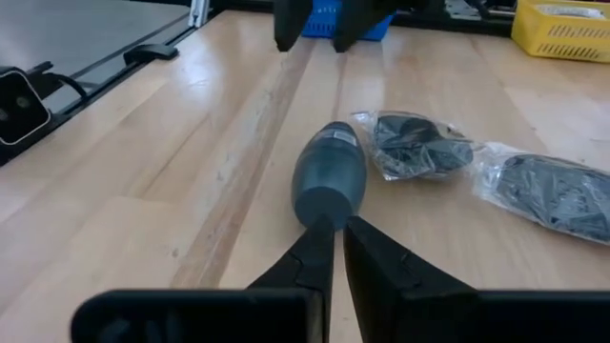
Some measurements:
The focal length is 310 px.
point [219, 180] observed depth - 22 cm
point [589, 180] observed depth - 21 cm
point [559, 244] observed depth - 19 cm
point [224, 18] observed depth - 52 cm
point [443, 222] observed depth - 20 cm
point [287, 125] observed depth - 28 cm
